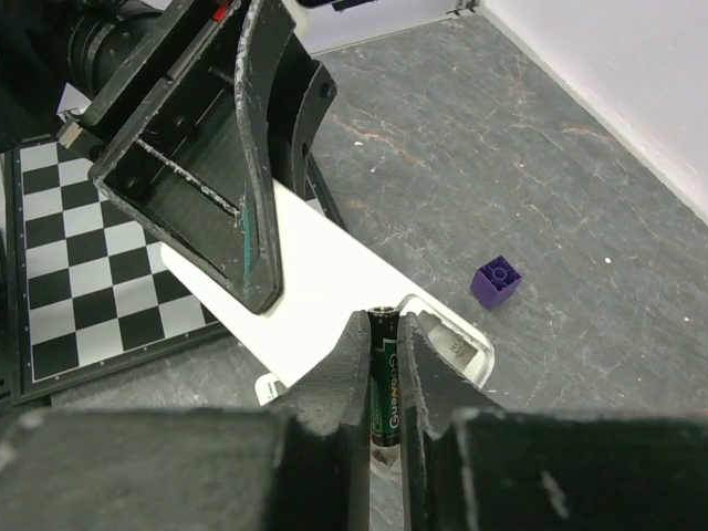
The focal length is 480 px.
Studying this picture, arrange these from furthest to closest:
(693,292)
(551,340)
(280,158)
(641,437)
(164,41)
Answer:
(693,292) → (551,340) → (280,158) → (164,41) → (641,437)

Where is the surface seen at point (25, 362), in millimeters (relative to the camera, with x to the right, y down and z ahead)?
(-278, 83, 427)

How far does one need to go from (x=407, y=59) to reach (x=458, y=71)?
0.250ft

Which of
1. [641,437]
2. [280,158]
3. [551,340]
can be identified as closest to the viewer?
[641,437]

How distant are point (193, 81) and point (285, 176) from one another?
5.0cm

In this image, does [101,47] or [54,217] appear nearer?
[101,47]

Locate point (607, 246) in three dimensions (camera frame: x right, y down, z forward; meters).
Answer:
(0.289, -0.022, 0.521)

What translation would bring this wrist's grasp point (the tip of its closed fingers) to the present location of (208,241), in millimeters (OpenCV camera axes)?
(-63, -26, 29)

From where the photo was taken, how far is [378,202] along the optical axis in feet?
1.798

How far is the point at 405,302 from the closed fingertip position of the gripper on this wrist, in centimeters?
0.9

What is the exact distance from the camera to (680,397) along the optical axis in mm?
429

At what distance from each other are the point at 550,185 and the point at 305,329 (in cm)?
49.5

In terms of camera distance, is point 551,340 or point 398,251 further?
point 398,251

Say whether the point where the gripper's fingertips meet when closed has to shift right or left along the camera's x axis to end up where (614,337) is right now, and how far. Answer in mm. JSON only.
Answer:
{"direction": "right", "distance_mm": 253}

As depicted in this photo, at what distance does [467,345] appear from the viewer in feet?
0.472

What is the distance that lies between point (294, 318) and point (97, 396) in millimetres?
347

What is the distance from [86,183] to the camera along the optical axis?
20.95 inches

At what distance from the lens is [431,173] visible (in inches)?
22.61

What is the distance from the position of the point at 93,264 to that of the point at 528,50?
658 millimetres

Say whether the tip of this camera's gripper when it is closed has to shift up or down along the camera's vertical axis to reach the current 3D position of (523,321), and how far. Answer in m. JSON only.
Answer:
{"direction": "down", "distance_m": 0.039}

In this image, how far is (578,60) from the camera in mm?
665

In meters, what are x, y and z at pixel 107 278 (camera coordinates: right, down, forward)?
(-0.231, 0.012, 0.469)

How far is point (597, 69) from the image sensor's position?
639 millimetres

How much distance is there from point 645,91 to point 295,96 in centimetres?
56.4

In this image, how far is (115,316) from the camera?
449mm

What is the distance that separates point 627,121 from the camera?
2.041 ft
